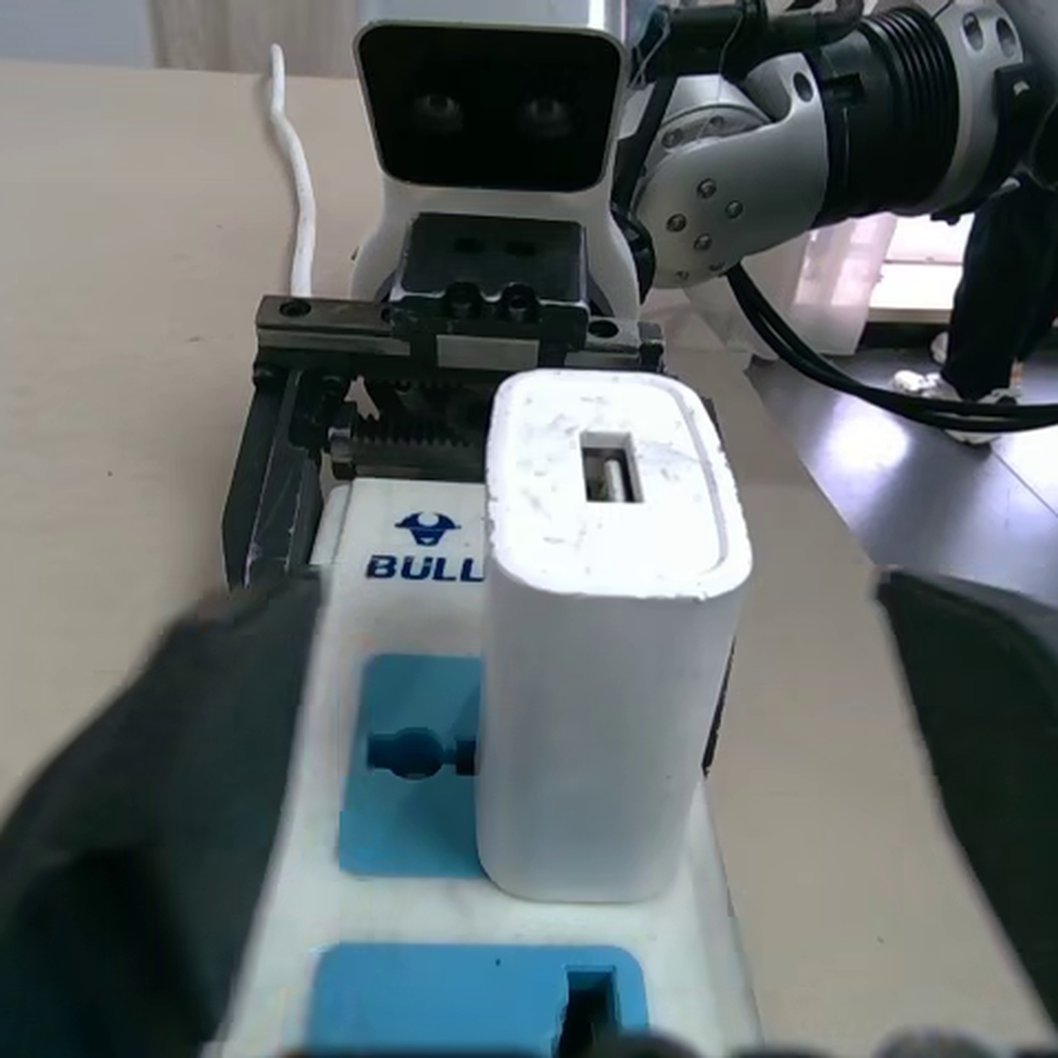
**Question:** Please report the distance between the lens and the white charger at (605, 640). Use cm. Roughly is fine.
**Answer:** 8 centimeters

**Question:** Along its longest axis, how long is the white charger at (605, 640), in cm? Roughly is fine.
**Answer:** 6 centimeters

